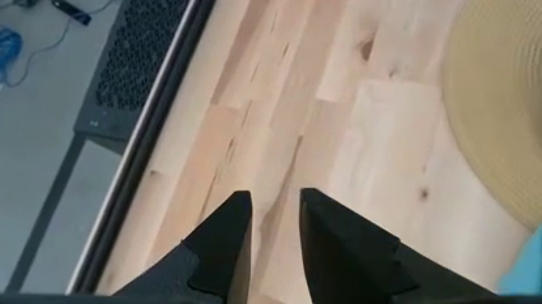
* **Euclidean distance the spot at pixel (439, 162) to the spot at pixel (363, 235) (millimeters):** 385
* **Euclidean distance the spot at pixel (432, 9) to the spot at pixel (145, 97) (millimeters):** 574
* **Euclidean distance the spot at pixel (285, 197) to the spot at pixel (414, 48) (millimeters):** 218
